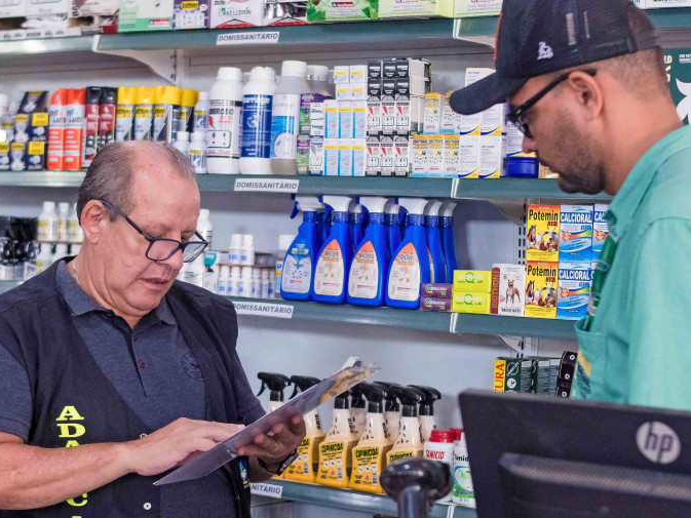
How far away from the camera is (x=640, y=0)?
8.74 feet

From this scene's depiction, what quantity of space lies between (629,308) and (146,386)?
44.9 inches

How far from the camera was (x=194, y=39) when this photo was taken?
11.1 feet

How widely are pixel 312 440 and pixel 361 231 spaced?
70 centimetres

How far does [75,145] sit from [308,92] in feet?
3.36

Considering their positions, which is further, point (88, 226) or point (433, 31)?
point (433, 31)

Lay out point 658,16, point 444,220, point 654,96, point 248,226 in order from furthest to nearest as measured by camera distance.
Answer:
point 248,226
point 444,220
point 658,16
point 654,96

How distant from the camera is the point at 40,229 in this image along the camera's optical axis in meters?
3.84

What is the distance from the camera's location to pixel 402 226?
10.6 ft

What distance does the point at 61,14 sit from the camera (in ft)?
12.5

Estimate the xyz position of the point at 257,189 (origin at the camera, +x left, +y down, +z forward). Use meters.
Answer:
(0.29, -0.23, 3.26)

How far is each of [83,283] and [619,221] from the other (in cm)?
122

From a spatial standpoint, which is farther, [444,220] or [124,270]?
[444,220]

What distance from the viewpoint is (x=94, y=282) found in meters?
2.08

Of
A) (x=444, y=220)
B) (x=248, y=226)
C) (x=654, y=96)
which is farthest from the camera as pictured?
(x=248, y=226)

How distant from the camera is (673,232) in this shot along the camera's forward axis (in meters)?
1.11

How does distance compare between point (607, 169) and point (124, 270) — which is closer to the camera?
point (607, 169)

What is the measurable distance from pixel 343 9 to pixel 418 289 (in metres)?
0.91

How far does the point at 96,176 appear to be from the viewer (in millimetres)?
2076

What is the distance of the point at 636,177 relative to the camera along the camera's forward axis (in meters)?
1.29

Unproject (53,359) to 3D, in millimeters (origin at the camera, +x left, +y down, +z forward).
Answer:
(568, 196, 1928)

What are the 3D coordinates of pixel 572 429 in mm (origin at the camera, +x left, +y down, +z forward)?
(-197, 148, 851)

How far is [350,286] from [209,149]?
70cm
